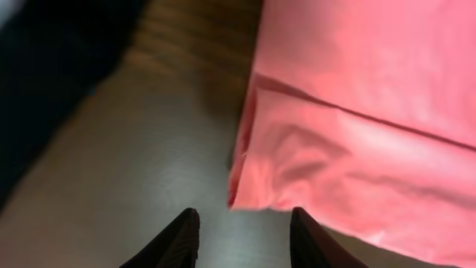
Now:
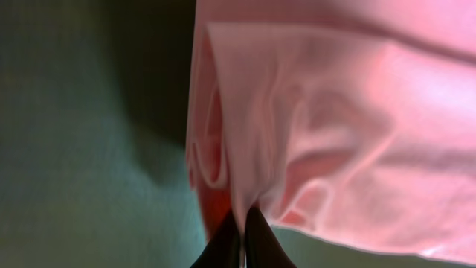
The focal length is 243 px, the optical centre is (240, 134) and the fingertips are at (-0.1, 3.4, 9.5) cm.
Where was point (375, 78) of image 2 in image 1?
[334, 129]
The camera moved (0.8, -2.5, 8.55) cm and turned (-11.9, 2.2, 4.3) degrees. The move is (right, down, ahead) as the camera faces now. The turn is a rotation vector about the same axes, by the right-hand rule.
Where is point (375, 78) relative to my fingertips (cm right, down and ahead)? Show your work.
Same point in image 1: (334, 129)
Lens distortion: small
Without the rotation = (334, 129) rotated by (11.9, -2.2, -4.3) degrees = (323, 71)
Disparity in x = 323 − 375 = -52 px
Pixels from centre = 323 − 240 = 83 px
Depth = (focal length × move right − pixels from centre × move ahead) ÷ disparity = (243 × 0.8 − 83 × 8.55) ÷ (-52) = (194.4 − 709.65) ÷ (-52) = -515.25 ÷ (-52) = 9.9 cm
Right of the camera = (x − centre x) × depth ÷ focal length = (375 − 240) × 9.9 ÷ 243 = 5.5 cm
Down from the camera = (y − centre y) × depth ÷ focal length = (78 − 134) × 9.9 ÷ 243 = -2.3 cm
From the fingertips = (right, down, depth) − fingertips = (5.5, -2.3, 9.9) − (-0.1, 3.4, 9.5) = (5.6, -5.7, 0.4) cm
Is that point where the fingertips would close? no
